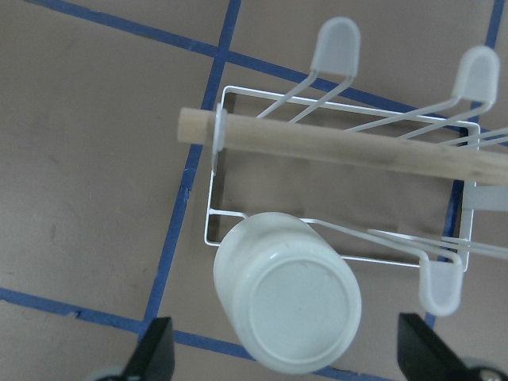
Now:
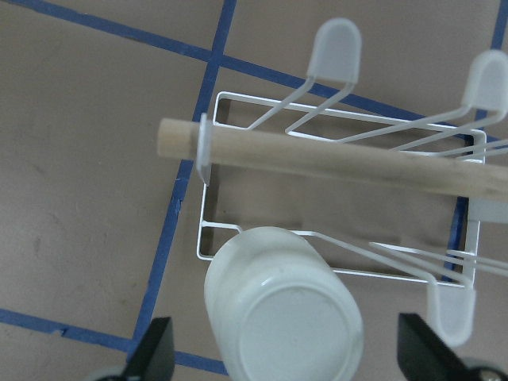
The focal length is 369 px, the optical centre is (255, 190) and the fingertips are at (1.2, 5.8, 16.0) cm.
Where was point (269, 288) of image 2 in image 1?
[276, 261]
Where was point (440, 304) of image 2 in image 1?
[431, 277]
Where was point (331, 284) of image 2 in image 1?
[332, 259]
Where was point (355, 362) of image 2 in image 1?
[354, 329]
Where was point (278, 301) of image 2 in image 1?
[284, 273]
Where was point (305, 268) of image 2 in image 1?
[308, 244]
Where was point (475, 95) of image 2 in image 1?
[464, 87]
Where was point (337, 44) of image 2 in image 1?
[338, 40]
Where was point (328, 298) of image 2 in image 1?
[329, 270]
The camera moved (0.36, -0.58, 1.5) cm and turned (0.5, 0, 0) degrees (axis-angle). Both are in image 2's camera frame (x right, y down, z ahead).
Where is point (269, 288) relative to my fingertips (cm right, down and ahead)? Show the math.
In image 1: (276, 261)
Lens distortion: small
With the camera's turn undone = (276, 261) rotated by (-0.5, 0, 0) degrees = (276, 264)
Disparity in y = 264 - 288 = -24 px
Pixels from centre = 264 - 190 = 74 px
Depth = (focal length * move down - pixels from centre * move ahead) / disparity = (369 * (-0.58) - 74 * 1.5) / (-24) = (-214.02 - 111) / (-24) = -325.02 / (-24) = 13.5 cm
Right of the camera = (x - centre x) * depth / focal length = (269 - 255) * 13.5 / 369 = 0.5 cm
Down from the camera = (y - centre y) * depth / focal length = (288 - 190) * 13.5 / 369 = 3.6 cm
From the fingertips = (right, down, depth) - fingertips = (0.5, 3.6, 13.5) - (1.2, 5.8, 16.0) = (-0.7, -2.2, -2.5) cm
Between the fingers? no
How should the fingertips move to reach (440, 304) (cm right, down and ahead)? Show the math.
In image 1: (431, 277)
Lens distortion: small
With the camera's turn undone = (431, 277) rotated by (-0.5, 0, 0) degrees = (431, 280)
Disparity in y = 280 - 304 = -24 px
Pixels from centre = 280 - 190 = 90 px
Depth = (focal length * move down - pixels from centre * move ahead) / disparity = (369 * (-0.58) - 90 * 1.5) / (-24) = (-214.02 - 135) / (-24) = -349.02 / (-24) = 14.5 cm
Right of the camera = (x - centre x) * depth / focal length = (440 - 255) * 14.5 / 369 = 7.3 cm
Down from the camera = (y - centre y) * depth / focal length = (304 - 190) * 14.5 / 369 = 4.5 cm
From the fingertips = (right, down, depth) - fingertips = (7.3, 4.5, 14.5) - (1.2, 5.8, 16.0) = (6.1, -1.3, -1.5) cm
Between the fingers? no
